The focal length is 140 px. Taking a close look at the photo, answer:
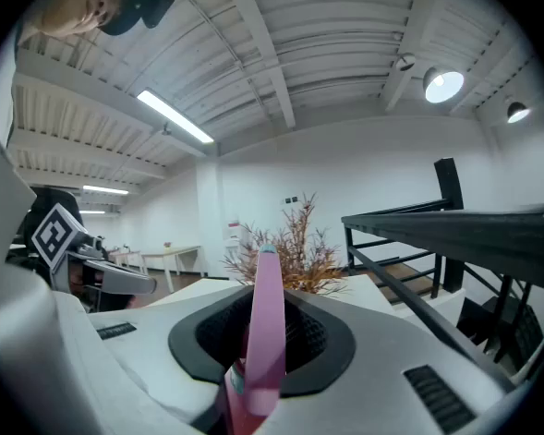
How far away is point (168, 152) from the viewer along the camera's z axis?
271.4 cm

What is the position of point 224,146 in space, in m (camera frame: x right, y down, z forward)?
(-1.043, -1.587, 2.806)

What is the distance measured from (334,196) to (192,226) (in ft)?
10.22

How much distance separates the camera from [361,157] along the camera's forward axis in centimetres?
208.9

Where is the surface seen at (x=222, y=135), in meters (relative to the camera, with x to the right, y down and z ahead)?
(-1.077, -1.791, 2.664)

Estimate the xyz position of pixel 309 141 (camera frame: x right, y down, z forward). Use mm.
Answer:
(708, -1397, 2350)

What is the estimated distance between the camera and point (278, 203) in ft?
8.35

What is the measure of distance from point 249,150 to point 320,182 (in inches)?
61.12

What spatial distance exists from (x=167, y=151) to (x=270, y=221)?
2962 millimetres

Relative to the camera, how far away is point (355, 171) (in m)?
2.14

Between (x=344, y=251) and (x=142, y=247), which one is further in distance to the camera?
(x=142, y=247)

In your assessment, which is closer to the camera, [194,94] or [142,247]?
[194,94]

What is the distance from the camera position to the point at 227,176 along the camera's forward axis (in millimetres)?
2803

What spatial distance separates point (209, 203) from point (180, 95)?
204.4 cm

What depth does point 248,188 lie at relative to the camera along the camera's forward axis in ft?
8.82

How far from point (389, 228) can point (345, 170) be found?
2.18 meters

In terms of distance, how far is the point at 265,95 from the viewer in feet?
6.08

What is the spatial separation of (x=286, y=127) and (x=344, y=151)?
1186 mm

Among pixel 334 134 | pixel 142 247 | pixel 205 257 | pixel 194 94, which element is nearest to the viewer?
pixel 194 94

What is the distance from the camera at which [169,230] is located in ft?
10.66

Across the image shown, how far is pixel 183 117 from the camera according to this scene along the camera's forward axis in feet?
4.25

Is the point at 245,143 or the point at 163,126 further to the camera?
the point at 245,143

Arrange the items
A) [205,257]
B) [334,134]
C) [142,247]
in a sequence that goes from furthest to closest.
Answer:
[142,247] > [205,257] > [334,134]
